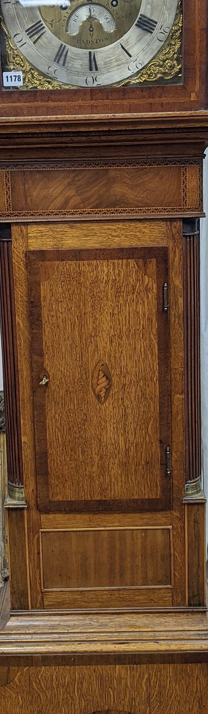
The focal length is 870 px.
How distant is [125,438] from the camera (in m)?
1.71

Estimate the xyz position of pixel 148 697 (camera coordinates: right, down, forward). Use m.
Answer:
(0.09, 0.67, 1.75)

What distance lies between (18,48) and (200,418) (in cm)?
85

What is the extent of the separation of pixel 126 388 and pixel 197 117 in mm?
524

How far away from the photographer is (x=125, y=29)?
4.98ft

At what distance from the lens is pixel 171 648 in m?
1.72

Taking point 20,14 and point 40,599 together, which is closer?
point 20,14

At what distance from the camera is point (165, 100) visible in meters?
1.55

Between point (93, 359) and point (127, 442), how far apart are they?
18cm

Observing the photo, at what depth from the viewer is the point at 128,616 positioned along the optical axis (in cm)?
178

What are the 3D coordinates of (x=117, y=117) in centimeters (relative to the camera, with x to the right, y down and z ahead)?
(2, -42, 152)

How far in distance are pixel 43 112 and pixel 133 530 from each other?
83 cm

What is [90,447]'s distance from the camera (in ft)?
5.62

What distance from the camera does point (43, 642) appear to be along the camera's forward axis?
5.70ft

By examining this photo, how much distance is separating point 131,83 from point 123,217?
0.79 ft

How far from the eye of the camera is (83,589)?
1775 millimetres

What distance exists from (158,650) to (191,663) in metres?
0.07

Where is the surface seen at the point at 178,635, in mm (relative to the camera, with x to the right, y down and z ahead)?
(147, 545, 1736)

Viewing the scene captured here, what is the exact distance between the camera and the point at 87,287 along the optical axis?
5.38 ft
